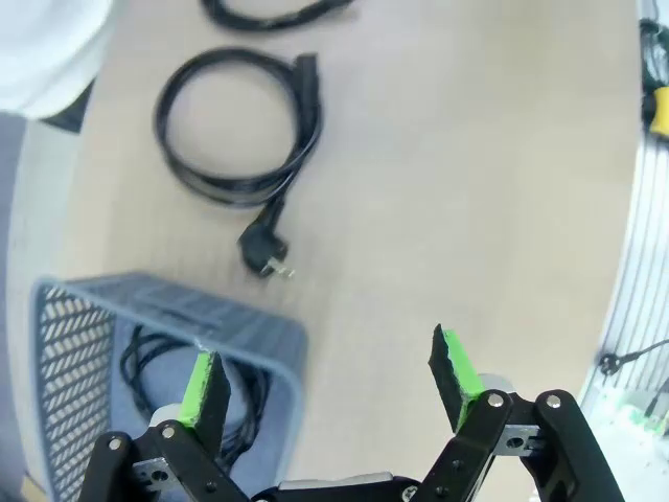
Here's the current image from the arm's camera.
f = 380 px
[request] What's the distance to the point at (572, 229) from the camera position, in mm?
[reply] Close to 323 mm.
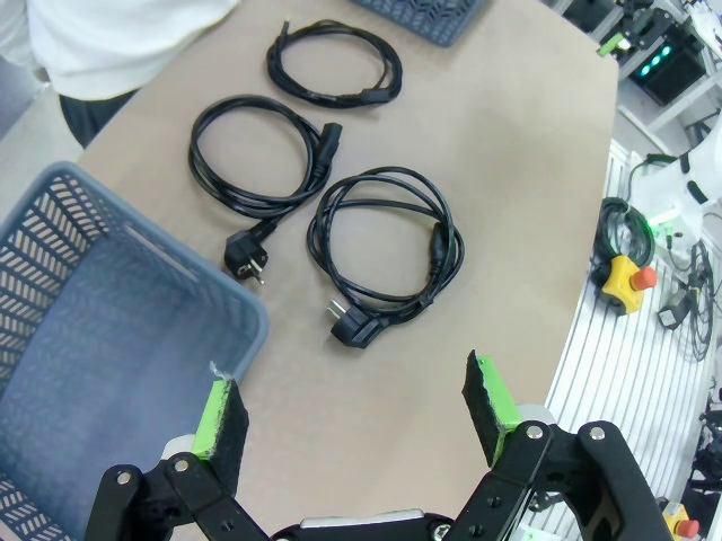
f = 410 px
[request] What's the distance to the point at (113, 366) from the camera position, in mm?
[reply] Close to 328 mm.
